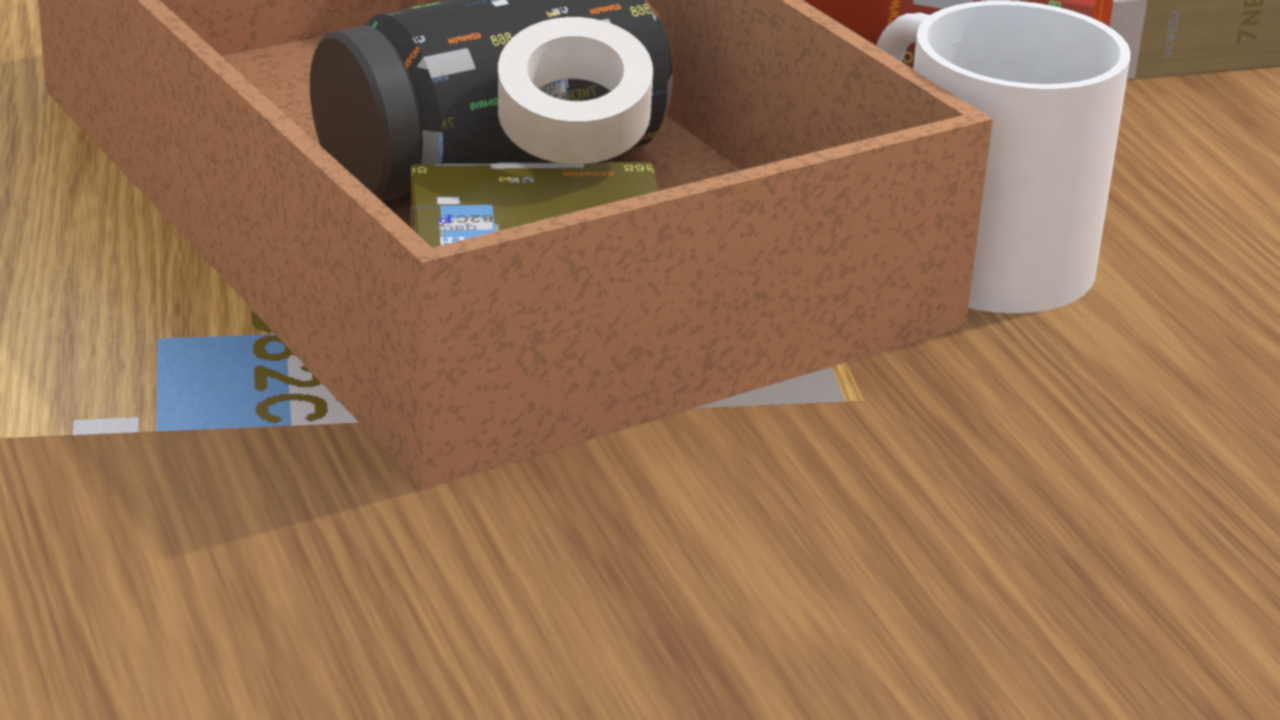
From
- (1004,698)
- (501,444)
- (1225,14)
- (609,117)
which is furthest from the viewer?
(1225,14)

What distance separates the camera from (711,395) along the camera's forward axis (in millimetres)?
777

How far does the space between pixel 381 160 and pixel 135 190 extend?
9.9 centimetres

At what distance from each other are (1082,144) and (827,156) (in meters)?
0.099

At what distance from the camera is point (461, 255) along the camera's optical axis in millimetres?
699

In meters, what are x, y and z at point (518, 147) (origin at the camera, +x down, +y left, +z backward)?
(-0.072, 0.041, -0.862)

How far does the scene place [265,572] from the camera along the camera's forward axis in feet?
2.277

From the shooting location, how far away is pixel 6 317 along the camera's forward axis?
0.803 m

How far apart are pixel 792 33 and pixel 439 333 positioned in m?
0.213

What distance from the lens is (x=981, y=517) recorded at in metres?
0.733

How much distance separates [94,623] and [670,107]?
1.153 feet

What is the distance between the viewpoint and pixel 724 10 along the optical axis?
892 millimetres

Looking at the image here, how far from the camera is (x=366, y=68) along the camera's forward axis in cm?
83.4

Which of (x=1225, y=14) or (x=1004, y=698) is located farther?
(x=1225, y=14)

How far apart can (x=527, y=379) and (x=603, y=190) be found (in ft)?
0.378

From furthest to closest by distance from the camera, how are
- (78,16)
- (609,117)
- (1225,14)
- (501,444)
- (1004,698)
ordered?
(1225,14) > (78,16) > (609,117) > (501,444) > (1004,698)

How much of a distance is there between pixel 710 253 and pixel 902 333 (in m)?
0.091

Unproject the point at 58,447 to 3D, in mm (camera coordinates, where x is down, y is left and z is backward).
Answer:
(26, 170, -742)

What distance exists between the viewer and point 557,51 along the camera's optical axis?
0.842 meters

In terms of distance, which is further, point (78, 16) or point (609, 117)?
point (78, 16)

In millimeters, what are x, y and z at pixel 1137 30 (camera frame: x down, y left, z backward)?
(-129, -194, -988)

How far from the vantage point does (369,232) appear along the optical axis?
71.9 centimetres
